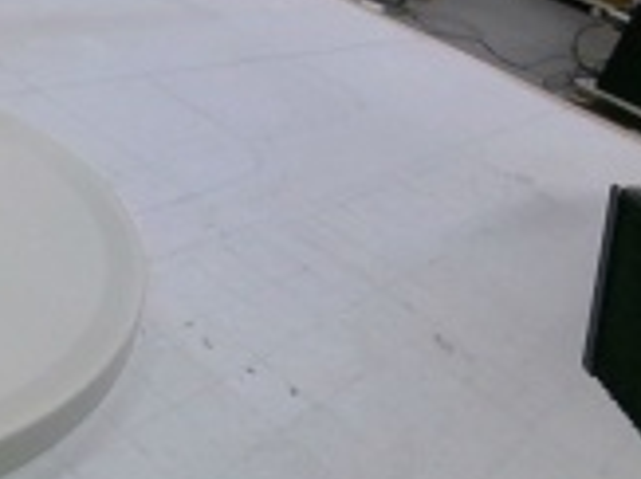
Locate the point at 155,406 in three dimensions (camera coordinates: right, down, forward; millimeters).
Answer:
(-46, 46, 236)

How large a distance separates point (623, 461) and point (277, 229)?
0.145 m

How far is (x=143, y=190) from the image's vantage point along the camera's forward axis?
33.5 cm

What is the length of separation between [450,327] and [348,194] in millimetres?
95

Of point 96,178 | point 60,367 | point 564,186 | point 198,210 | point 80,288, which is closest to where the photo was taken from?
point 60,367

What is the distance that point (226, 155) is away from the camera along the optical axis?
0.389 meters

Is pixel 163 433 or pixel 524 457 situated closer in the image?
pixel 163 433

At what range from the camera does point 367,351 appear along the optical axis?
29.6 cm

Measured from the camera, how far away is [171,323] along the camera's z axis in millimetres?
270

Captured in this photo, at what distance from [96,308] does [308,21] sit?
437 millimetres

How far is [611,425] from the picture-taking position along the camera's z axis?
1.021 feet

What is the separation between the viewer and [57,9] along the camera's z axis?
481 millimetres

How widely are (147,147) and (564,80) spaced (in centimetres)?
316.4

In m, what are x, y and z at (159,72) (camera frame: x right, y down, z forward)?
(-0.087, -0.089, 0.446)

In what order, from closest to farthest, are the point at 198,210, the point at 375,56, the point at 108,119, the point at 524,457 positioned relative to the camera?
1. the point at 524,457
2. the point at 198,210
3. the point at 108,119
4. the point at 375,56

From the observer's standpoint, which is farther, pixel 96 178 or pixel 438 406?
pixel 96 178

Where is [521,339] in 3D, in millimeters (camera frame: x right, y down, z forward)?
(74, 37, 340)

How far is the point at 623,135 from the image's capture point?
657 millimetres

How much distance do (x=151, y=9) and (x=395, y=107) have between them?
167 millimetres

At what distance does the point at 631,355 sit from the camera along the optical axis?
0.102 m

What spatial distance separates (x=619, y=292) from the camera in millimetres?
105

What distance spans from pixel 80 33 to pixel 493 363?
0.289 m

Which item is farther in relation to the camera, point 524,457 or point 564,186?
point 564,186
